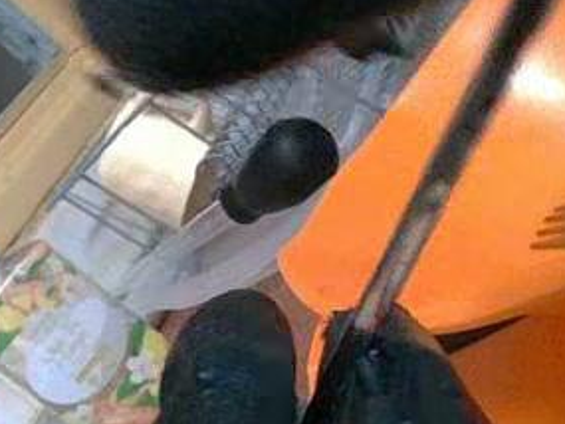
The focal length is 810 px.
**distance from the point at (x=94, y=48) to the point at (x=86, y=211), in centimeters? No need to be exact.**
~58 cm

**Range to the point at (x=405, y=371), in centimeters? No need to be exact.**
Its depth is about 8 cm.

**The point at (x=139, y=252) is how far from the camera, in centimeters? No need to be exact.**
It's 63 cm away.

**What is the direct line distance between the point at (x=139, y=252) and the point at (x=405, y=371), in centimeters? No need to be exact.**
roughly 56 cm

**How far does the point at (x=226, y=310) sit from the point at (x=149, y=276), in centimeters? No need to be exact.**
Around 51 cm, point to point.

